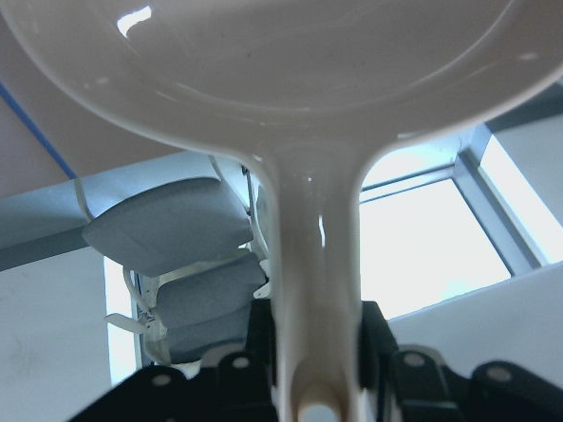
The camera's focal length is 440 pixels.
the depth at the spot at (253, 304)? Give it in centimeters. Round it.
Roughly 15 cm.
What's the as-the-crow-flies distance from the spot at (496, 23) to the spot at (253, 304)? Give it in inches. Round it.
roughly 6 in
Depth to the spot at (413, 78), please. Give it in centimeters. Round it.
Approximately 19 cm.
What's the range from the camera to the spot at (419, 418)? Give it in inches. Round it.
About 3 in.
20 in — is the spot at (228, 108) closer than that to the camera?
yes
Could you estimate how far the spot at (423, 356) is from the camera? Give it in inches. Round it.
About 4 in from the camera.
